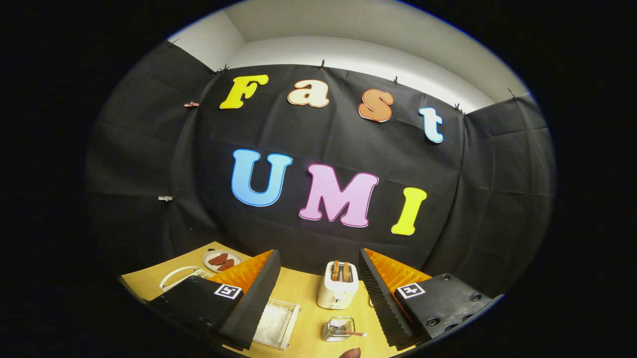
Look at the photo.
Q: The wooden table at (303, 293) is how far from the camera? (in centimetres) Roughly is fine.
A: 52 centimetres
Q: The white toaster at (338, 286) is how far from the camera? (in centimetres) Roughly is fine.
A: 43 centimetres
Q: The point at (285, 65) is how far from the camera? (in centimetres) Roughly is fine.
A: 76 centimetres
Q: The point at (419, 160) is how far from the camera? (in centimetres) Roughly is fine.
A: 76 centimetres
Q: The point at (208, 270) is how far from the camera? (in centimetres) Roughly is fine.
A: 47 centimetres
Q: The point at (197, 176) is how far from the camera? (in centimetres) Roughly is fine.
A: 76 centimetres
